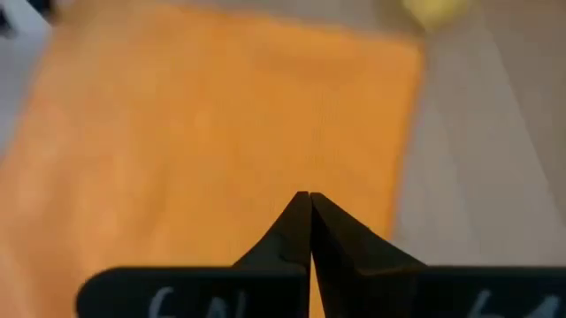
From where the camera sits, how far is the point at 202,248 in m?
0.19

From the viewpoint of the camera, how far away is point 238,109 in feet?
0.69

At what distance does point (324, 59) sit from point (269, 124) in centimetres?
6.1

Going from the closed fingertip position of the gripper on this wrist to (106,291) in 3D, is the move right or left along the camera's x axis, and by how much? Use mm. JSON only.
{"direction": "left", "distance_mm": 34}

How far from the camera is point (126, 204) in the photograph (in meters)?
0.21

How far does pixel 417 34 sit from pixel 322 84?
0.07 m

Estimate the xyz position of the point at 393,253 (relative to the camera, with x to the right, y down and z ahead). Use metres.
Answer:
(0.024, 0.021, 0.062)

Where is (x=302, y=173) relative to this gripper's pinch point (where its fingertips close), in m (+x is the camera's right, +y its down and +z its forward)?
(0.002, -0.009, 0.082)

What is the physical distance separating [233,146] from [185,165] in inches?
1.50

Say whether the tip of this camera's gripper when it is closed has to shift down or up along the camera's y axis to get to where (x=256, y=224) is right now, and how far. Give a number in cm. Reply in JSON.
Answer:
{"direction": "down", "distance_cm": 2.5}

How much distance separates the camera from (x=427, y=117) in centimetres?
18.7

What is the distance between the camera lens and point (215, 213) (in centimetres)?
19.5

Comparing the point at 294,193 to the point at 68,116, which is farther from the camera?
the point at 68,116

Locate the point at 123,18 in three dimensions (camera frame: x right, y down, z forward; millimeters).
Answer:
(-135, -119, 241)

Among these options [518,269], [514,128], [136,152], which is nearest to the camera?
[518,269]

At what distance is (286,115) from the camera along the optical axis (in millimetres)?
202

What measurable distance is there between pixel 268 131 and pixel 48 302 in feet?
0.64

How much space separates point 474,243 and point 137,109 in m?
0.25

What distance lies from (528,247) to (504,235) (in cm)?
1.3

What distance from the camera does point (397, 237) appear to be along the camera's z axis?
0.17 m

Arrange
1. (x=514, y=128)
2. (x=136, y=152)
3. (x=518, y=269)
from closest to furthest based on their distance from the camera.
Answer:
(x=518, y=269), (x=514, y=128), (x=136, y=152)

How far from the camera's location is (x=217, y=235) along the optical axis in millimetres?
191

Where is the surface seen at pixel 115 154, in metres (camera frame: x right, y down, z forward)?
(-0.127, -0.003, 0.216)

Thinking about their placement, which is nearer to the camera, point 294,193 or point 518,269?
point 518,269

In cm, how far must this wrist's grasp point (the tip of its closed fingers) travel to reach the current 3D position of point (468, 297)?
7.4

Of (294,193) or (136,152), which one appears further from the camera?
(136,152)

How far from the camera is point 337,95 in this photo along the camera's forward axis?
0.20 meters
